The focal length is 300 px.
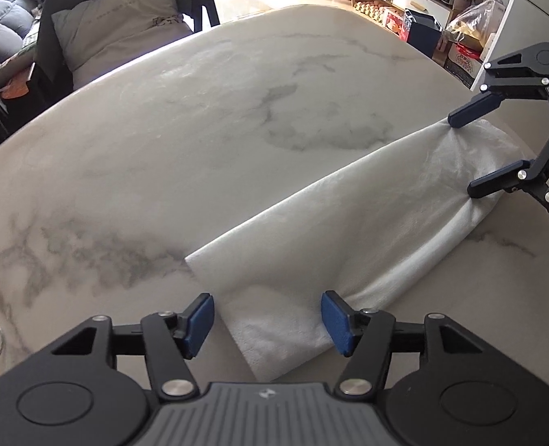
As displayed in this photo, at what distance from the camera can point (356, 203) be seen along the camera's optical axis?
0.620 ft

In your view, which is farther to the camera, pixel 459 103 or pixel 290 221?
pixel 459 103

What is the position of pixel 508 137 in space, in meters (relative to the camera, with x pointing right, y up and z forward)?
(0.238, 0.087, 0.231)

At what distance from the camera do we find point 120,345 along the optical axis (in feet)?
0.29

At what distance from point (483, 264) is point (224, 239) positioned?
181mm

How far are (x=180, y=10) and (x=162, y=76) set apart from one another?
695 millimetres

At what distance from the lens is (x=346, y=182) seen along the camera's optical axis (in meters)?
0.20

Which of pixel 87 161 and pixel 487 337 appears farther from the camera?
pixel 87 161

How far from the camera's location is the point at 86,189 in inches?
8.14

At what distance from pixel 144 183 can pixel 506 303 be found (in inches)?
11.01

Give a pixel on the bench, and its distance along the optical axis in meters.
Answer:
[193, 129], 0.233 meters

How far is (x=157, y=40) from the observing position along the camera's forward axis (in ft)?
2.33

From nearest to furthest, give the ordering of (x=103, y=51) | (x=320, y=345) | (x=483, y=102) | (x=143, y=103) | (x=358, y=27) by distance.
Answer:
(x=320, y=345), (x=483, y=102), (x=143, y=103), (x=358, y=27), (x=103, y=51)

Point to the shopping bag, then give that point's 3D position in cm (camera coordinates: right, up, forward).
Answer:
[356, 222], at (5.1, 0.0, 18.5)

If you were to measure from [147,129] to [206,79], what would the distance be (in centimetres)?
7.9

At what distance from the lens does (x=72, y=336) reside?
0.07 meters

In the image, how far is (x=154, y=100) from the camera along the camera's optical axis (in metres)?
0.25

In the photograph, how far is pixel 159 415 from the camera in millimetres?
47

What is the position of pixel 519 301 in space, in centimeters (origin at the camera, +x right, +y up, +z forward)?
(18.2, -5.7, 16.4)
